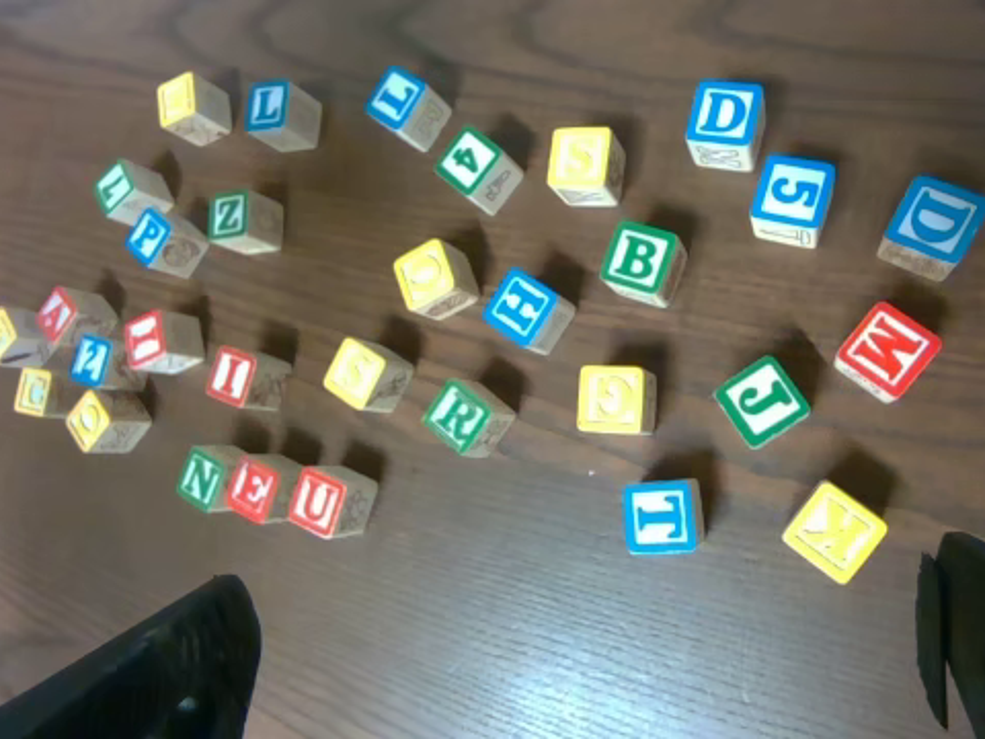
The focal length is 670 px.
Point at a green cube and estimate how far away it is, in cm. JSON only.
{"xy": [643, 269], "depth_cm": 30.7}
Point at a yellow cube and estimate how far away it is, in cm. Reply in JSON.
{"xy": [834, 534], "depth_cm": 26.7}
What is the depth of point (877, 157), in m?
0.308
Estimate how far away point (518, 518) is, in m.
0.344
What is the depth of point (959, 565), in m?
0.086
